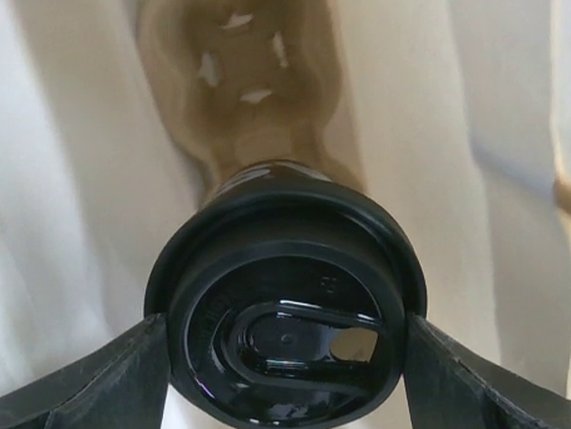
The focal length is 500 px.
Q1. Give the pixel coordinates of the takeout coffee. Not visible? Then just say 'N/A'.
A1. (285, 326)

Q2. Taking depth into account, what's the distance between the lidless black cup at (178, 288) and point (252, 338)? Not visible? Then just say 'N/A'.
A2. N/A

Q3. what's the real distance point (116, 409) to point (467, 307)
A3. 19.3 cm

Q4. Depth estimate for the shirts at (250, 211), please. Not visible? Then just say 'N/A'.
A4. N/A

